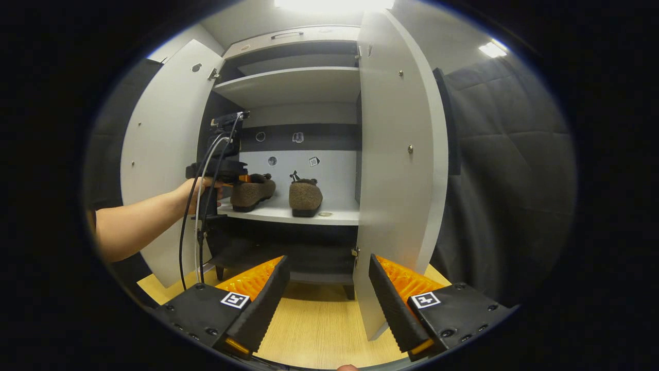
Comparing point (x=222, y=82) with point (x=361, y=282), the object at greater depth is point (x=222, y=82).
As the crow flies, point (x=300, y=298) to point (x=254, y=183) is 41.8 cm.
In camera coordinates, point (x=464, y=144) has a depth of 67.2 cm.
